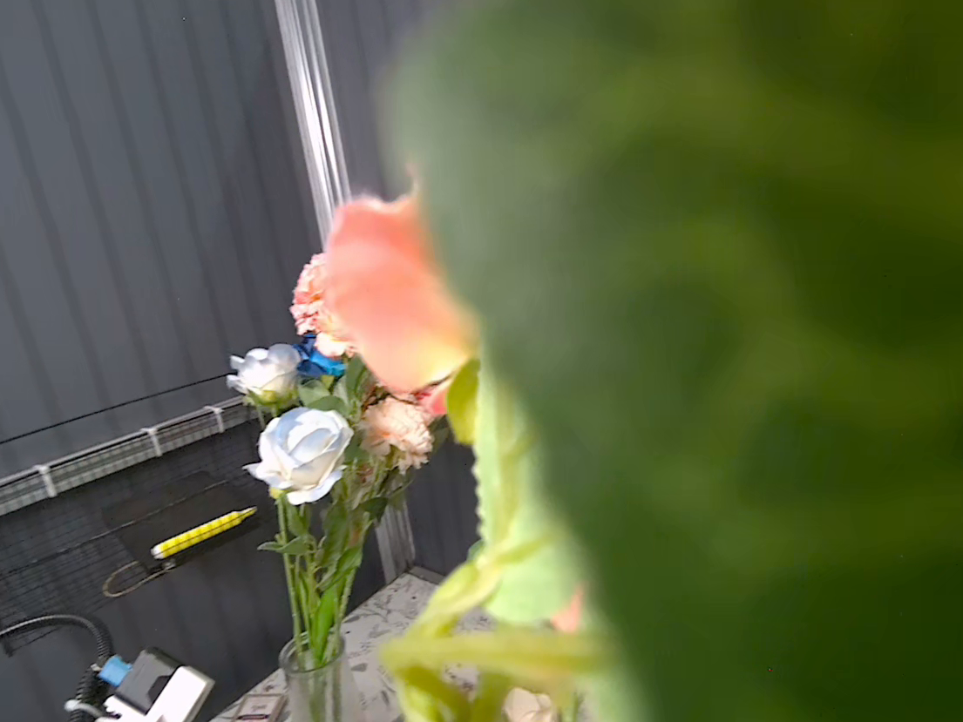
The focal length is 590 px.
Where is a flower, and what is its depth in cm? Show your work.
Location: (304, 439)
Edge pixels: (275, 491), (331, 412)
Size in pixels = √((331 − 275)² + (491 − 412)²) = 97 px
Actual size ≈ 7.4 cm
Depth = focal length × actual size / size in pixels = 590 × 7.4 / 97 = 45.0 cm
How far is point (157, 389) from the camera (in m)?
0.771
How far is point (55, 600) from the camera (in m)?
0.654
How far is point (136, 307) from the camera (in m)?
0.741
